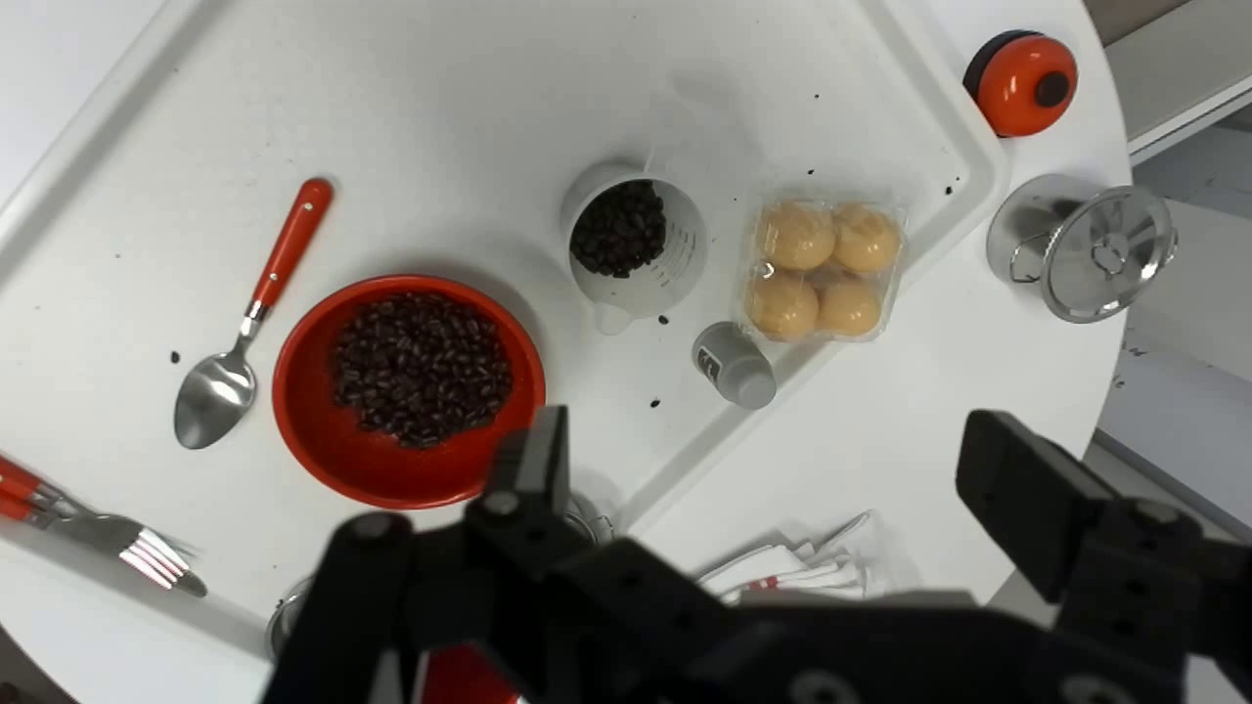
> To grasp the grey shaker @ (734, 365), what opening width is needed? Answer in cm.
That'd be about 4.3cm.
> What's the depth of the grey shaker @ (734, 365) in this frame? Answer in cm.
50.4cm from the camera.
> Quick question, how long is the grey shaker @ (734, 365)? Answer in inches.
Roughly 2.9in at its longest.
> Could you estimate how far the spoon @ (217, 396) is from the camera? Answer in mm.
Its depth is about 473mm.
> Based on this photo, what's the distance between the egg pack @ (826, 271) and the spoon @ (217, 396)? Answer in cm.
Close to 41.9cm.
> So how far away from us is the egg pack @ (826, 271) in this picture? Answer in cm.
The egg pack @ (826, 271) sits about 50.2cm away.
